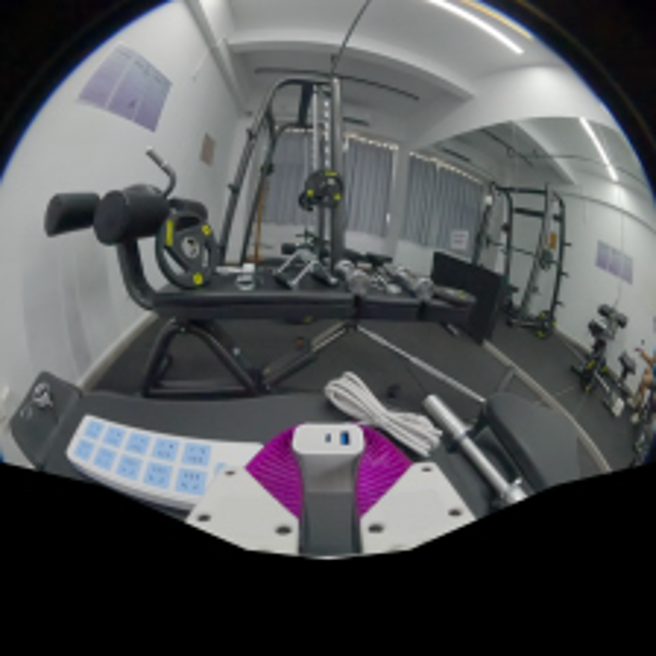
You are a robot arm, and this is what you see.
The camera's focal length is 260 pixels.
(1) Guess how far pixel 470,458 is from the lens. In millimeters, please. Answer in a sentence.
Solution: From the viewpoint of this photo, pixel 470,458 is 385 millimeters away.
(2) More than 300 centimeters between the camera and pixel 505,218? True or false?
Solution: true
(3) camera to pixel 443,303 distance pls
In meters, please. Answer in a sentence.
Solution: Pixel 443,303 is at a depth of 0.845 meters.
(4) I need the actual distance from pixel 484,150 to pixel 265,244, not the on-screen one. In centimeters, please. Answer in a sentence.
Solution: The direct distance between pixel 484,150 and pixel 265,244 works out to 471.8 centimeters.
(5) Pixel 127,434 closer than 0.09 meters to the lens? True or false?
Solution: false
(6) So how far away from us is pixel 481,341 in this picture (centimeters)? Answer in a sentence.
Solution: From where the picture was taken, pixel 481,341 is about 213.9 centimeters away.
